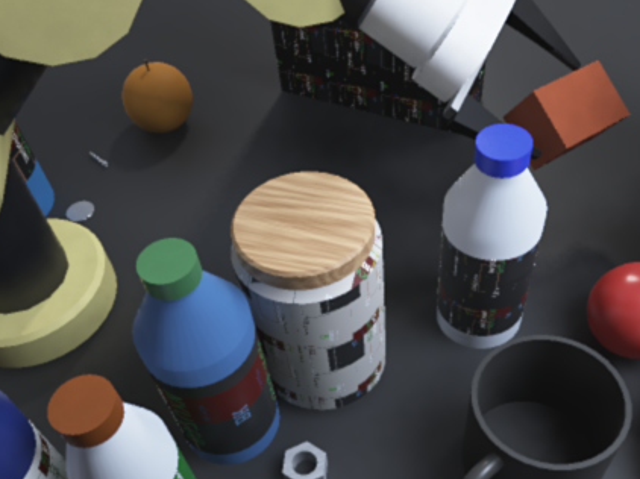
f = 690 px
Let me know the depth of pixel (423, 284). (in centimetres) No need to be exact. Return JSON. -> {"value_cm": 53}
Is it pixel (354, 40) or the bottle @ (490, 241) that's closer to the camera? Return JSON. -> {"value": "bottle @ (490, 241)"}
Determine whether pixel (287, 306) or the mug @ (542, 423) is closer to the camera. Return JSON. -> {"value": "pixel (287, 306)"}
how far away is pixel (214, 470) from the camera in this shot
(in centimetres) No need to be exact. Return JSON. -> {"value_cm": 44}
